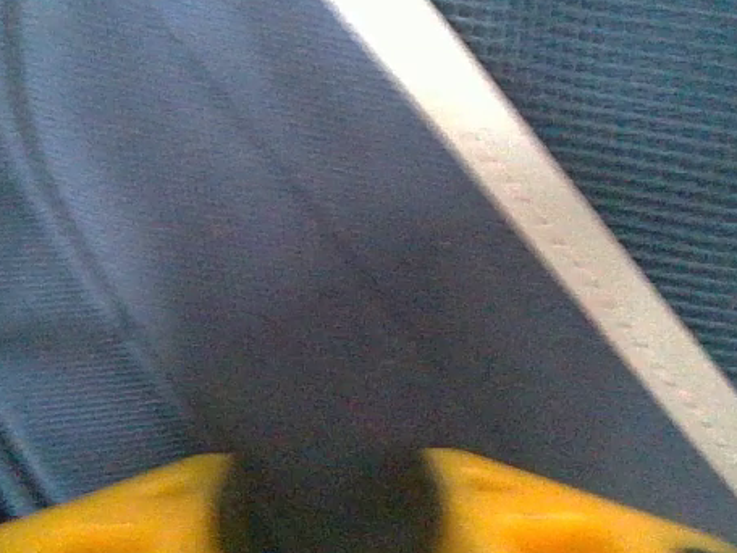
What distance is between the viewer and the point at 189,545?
0.07 metres

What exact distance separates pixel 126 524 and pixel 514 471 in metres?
0.05

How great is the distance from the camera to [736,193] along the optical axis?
0.283 ft

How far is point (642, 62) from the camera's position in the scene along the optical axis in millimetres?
84

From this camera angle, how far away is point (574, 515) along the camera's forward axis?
2.85 inches

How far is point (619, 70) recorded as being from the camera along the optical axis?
0.08m

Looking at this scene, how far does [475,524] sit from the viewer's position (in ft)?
0.23

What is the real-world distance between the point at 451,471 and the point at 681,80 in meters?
0.06

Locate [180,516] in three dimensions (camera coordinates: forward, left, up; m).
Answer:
(0.070, 0.021, -0.027)

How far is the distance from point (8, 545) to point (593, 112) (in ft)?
0.28

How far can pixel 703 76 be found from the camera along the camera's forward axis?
0.09m

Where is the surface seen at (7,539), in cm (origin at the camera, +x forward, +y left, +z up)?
(6.5, 3.8, -2.8)

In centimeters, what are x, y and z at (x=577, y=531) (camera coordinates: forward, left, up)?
(7.2, -2.2, -2.7)

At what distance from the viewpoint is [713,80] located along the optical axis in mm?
85

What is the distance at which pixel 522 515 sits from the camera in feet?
0.24
